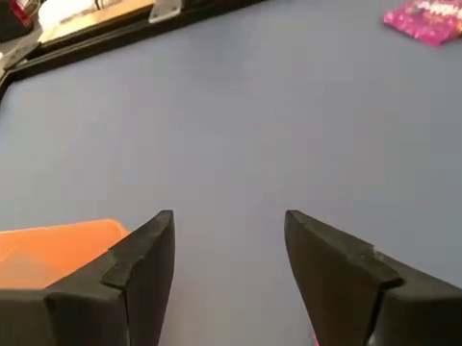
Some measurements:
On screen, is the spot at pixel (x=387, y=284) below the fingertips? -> yes
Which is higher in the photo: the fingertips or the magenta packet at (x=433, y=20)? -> the magenta packet at (x=433, y=20)
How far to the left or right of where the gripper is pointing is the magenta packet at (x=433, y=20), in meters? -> 0.206 m right
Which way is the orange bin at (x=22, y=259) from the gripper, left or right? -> left
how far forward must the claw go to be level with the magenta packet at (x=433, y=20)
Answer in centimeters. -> 22.5 cm
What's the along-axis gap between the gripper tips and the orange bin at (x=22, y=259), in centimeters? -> 10.4 cm
